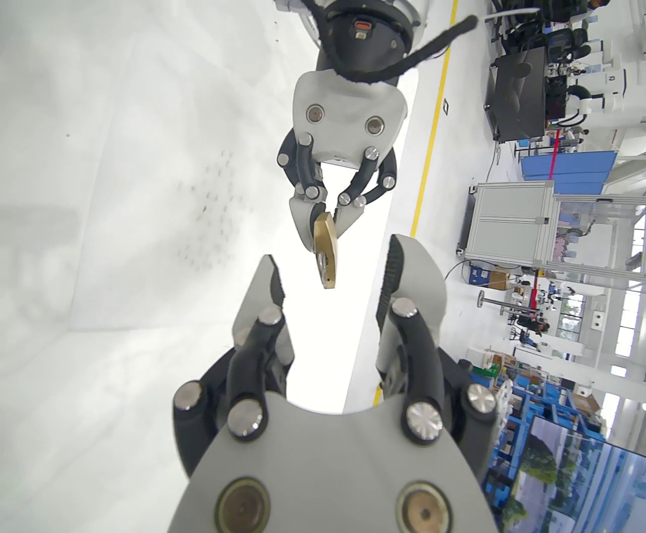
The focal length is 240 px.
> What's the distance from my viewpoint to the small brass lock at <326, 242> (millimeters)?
156 mm
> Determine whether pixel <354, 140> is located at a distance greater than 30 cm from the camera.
no
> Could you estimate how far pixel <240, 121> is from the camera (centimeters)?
29.8 cm
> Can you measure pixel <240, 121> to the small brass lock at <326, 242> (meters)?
0.240 m
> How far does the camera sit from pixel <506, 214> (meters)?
2.524 m
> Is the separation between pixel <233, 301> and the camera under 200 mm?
no
